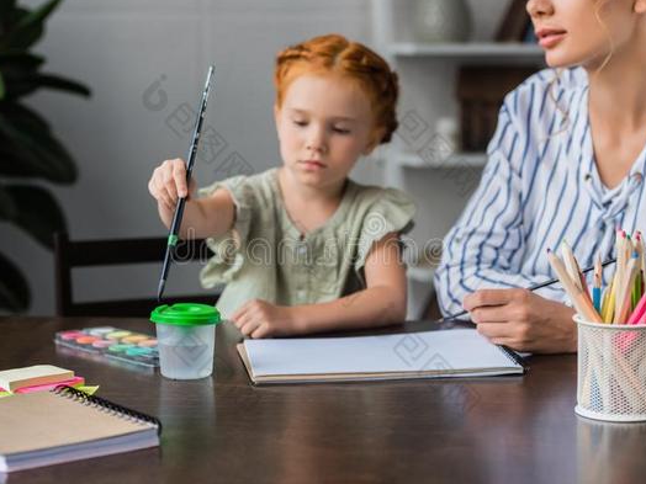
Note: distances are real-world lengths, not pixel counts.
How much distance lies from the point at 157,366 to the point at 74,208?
2186 mm

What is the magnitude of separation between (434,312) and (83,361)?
6.98 feet

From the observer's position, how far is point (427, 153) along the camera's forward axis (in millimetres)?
3469

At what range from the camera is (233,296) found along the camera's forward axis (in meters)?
1.82

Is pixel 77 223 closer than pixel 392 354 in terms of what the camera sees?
No

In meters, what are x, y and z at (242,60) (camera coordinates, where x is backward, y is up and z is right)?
(-3.40, 0.61, -0.27)

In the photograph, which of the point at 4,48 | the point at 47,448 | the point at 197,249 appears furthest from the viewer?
the point at 4,48

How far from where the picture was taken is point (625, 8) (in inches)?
65.6

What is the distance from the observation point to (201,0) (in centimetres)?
336

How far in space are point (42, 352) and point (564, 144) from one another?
0.97 metres

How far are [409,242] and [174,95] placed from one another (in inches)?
37.6

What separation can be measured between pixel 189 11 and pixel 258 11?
0.76 ft

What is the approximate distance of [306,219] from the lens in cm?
184

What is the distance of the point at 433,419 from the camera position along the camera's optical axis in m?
1.06

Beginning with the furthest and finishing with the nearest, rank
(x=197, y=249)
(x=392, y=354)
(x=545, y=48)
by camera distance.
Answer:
(x=197, y=249), (x=545, y=48), (x=392, y=354)

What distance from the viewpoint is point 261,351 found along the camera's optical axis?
4.35 ft

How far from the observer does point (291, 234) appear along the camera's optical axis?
182cm

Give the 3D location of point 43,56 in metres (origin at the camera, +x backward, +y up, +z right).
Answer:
(-3.21, 0.59, -0.89)

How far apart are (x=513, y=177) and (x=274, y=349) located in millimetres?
673

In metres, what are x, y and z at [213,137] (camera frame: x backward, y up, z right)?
(-3.39, 0.35, -0.37)

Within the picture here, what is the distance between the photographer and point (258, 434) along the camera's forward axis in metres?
1.00

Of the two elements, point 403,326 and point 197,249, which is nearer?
point 403,326

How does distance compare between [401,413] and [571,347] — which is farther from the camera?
[571,347]
